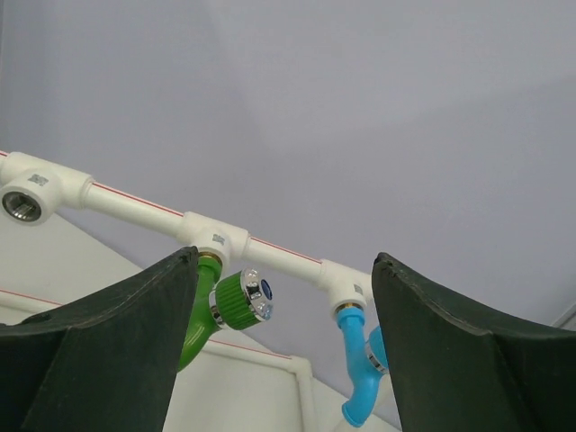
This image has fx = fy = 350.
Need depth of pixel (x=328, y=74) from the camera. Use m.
It's roughly 0.550 m from the lens.
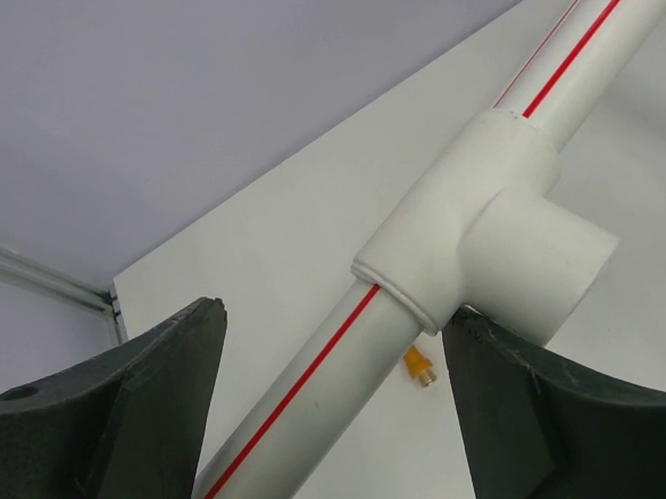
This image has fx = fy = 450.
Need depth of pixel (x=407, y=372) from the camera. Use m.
It's roughly 0.491 m from the lens.
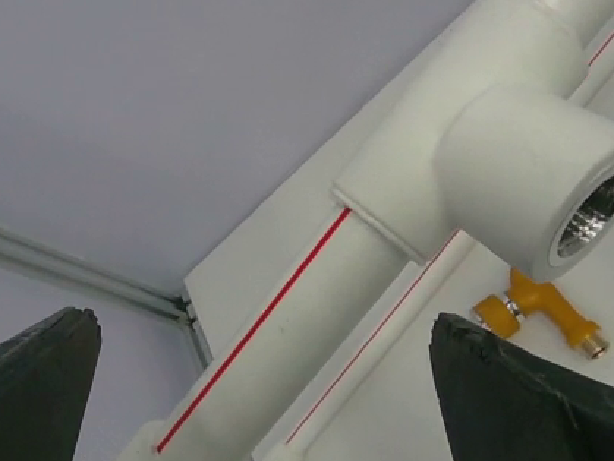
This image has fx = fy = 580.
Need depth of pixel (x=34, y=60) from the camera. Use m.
It's roughly 0.497 m from the lens.
